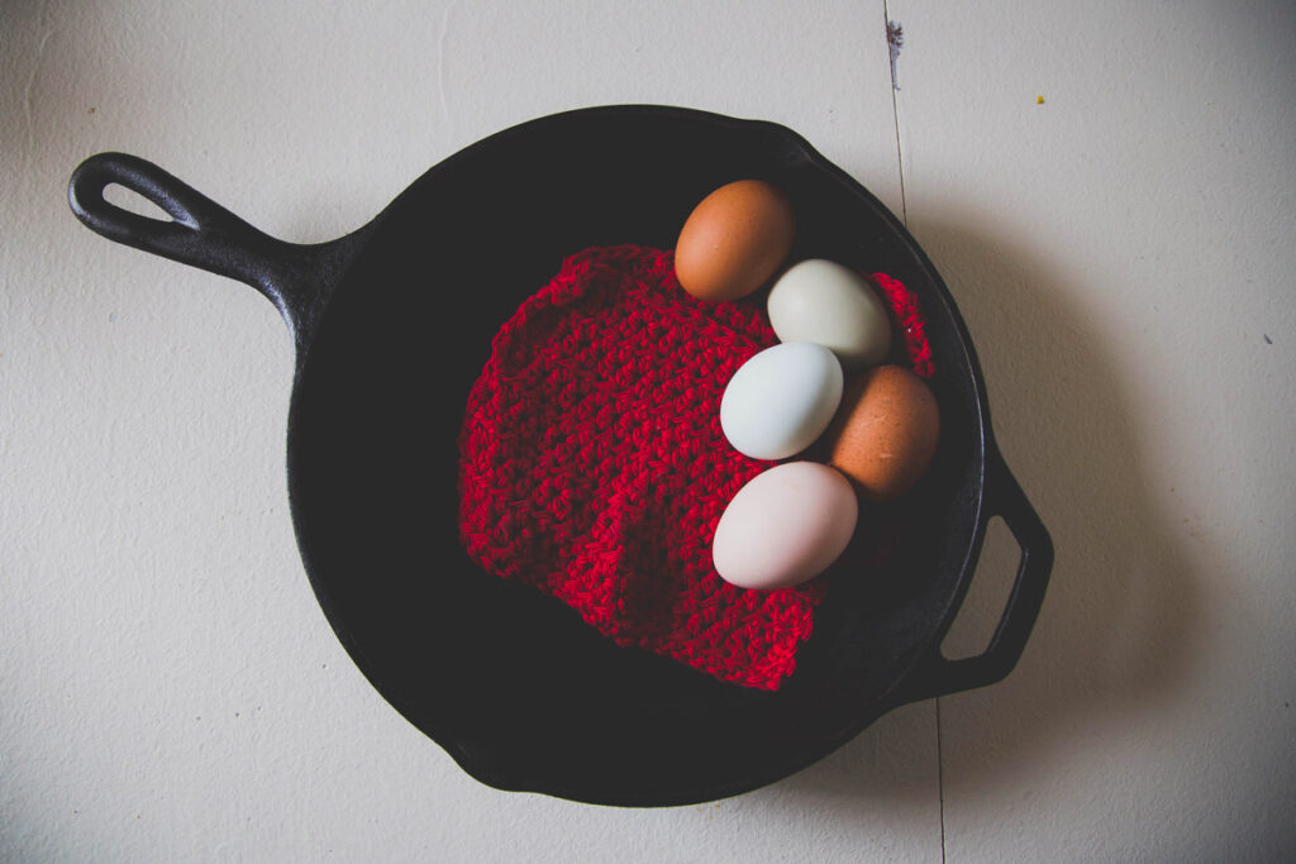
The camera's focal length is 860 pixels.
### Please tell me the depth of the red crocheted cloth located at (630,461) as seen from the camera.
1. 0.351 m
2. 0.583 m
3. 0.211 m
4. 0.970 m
1.

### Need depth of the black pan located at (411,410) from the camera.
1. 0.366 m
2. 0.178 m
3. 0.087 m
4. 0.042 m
1.

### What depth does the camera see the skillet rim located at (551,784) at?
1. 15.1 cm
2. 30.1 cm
2.

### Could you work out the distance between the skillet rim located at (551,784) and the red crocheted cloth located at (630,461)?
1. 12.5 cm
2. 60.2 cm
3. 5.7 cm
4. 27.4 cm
1.

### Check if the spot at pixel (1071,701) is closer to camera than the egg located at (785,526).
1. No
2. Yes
1.

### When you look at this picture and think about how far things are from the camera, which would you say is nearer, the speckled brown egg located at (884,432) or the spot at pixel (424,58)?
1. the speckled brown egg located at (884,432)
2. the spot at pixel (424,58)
1.

